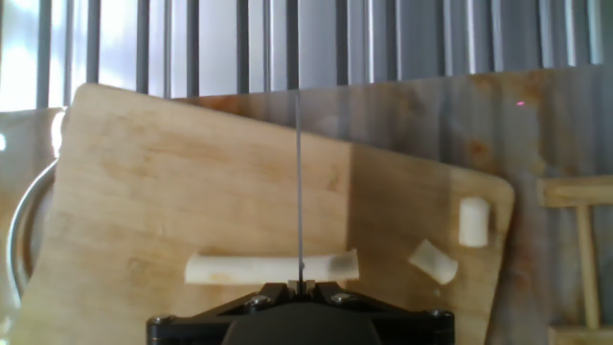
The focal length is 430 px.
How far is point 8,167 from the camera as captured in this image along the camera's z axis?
1.113ft

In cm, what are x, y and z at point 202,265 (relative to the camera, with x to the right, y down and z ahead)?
(-7.6, 6.9, 30.9)

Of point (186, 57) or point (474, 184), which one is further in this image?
point (186, 57)

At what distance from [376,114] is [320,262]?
0.122 meters

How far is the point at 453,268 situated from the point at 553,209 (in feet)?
0.320

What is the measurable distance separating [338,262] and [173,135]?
0.153m

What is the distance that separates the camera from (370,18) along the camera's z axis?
0.346 meters

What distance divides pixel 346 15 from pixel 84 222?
254 millimetres

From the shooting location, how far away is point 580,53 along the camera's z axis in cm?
34.4

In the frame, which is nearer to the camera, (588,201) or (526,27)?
(588,201)

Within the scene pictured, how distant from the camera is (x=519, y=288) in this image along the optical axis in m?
0.333

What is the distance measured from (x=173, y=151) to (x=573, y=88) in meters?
0.312

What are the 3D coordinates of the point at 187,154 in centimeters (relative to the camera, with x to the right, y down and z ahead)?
(-9.1, -1.0, 32.1)

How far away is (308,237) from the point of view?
0.319 metres

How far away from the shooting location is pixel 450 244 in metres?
0.318

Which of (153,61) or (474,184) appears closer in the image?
(474,184)

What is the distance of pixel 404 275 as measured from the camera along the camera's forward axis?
0.317m

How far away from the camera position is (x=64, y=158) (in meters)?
0.322

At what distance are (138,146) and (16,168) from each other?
0.104m

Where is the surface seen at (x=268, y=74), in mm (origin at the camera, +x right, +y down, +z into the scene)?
(-32, -75, 344)

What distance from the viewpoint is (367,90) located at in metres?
0.341
